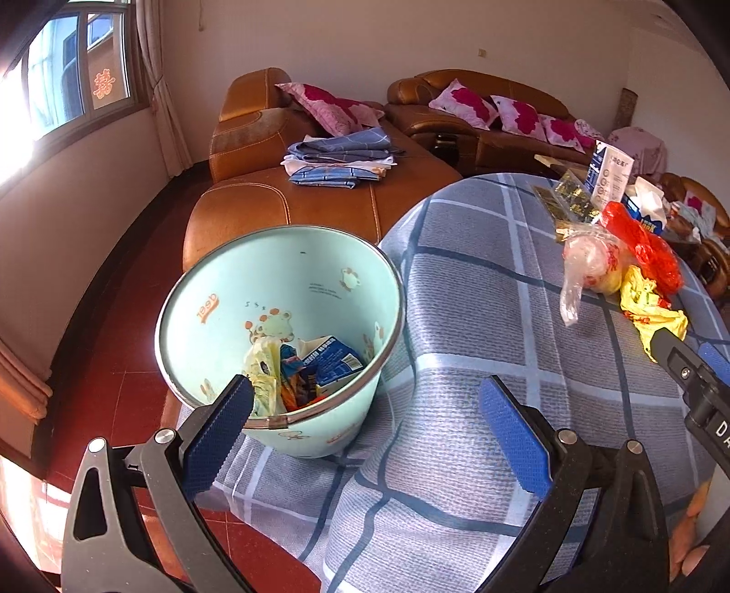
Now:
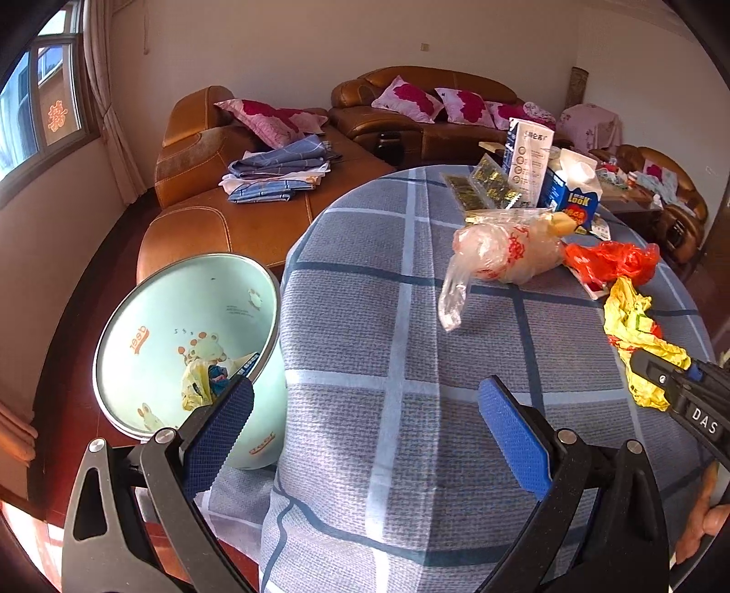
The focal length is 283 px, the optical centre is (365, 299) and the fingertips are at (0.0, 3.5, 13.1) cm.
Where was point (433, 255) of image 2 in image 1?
[537, 259]
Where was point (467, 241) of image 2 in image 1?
[577, 248]
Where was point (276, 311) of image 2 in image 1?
[399, 293]
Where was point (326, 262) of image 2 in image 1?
[449, 250]
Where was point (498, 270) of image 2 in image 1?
[598, 278]
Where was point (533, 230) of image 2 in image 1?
[620, 248]
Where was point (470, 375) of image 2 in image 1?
[581, 370]
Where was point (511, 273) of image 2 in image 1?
[605, 283]
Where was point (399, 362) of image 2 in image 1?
[532, 353]
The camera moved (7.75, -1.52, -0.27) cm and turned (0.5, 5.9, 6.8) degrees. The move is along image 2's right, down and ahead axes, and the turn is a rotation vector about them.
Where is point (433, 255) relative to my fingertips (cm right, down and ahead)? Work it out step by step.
Match in image 1: (537, 259)
Lens distortion: too large to triangulate
Depth ~ 26.6 cm
Right of the camera ~ 6.6 cm
Down from the camera ~ -4.3 cm
From the fingertips = (right, down, depth) - fingertips = (6.6, -4.3, 26.6) - (0.0, 3.5, 13.1) = (6.6, -7.8, 13.5) cm
Is that point where the fingertips would close? no
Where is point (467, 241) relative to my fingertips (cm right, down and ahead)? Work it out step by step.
Match in image 1: (577, 248)
Lens distortion: too large to triangulate
Depth ~ 21.7 cm
Right of the camera ~ 8.3 cm
Down from the camera ~ -4.7 cm
From the fingertips = (right, down, depth) - fingertips = (8.3, -4.7, 21.7) - (0.0, 3.5, 13.1) = (8.3, -8.2, 8.6) cm
Is that point where the fingertips would close? no
